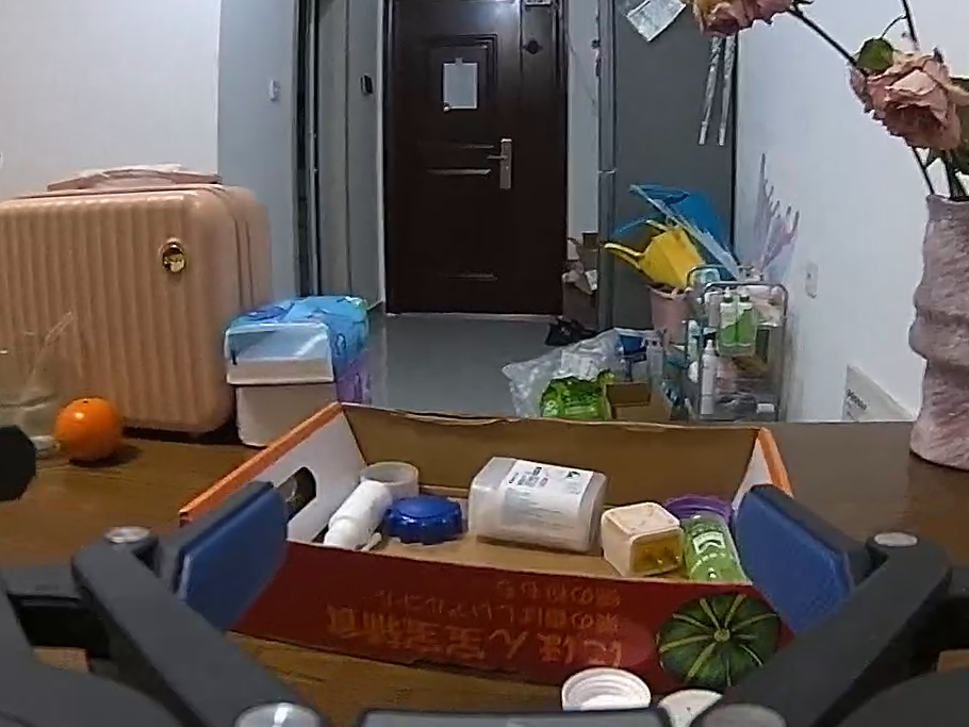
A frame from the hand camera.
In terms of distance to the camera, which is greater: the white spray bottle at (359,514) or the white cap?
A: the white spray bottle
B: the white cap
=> A: the white spray bottle
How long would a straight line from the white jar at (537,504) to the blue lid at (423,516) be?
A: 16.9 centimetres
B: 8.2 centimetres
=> B: 8.2 centimetres
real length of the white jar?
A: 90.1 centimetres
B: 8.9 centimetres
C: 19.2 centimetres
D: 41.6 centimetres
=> B: 8.9 centimetres
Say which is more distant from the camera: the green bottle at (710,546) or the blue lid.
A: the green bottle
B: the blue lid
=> B: the blue lid
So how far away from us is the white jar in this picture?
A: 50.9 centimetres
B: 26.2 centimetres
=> A: 50.9 centimetres
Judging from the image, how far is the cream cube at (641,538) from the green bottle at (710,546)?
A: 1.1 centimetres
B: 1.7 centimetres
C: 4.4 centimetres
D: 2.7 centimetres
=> C: 4.4 centimetres
